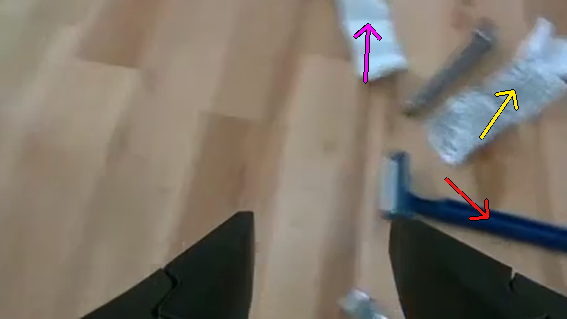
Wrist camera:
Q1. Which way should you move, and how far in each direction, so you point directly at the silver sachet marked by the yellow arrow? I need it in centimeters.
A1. 11.9 centimetres to the right / 0.8 centimetres up

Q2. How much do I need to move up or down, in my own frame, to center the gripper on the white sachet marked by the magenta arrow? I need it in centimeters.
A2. 4.2 centimetres up

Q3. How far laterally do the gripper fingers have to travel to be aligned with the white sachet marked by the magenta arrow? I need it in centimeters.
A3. 4.0 centimetres to the right

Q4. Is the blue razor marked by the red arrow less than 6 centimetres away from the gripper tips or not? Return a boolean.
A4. false

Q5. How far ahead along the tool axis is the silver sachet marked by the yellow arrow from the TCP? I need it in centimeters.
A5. 15.4 centimetres

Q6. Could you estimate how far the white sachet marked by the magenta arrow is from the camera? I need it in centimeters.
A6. 26.9 centimetres

